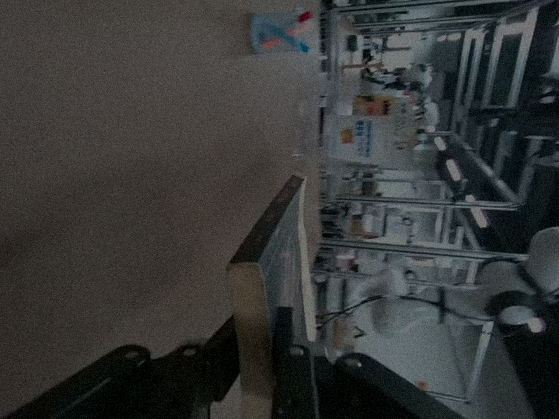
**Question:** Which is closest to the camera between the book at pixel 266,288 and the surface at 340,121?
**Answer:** The book at pixel 266,288

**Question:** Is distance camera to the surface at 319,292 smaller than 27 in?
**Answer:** Nope

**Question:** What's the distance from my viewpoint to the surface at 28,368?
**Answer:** 11.3 in

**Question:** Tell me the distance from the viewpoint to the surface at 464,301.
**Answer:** 37.0 in

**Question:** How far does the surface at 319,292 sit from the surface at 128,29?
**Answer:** 36.6 in

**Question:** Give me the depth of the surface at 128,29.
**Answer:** 14.7 in

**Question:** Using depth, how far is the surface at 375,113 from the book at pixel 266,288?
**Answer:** 48.0 in

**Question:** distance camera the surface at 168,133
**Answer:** 18.0 in

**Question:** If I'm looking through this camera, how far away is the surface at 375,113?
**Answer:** 48.0 in

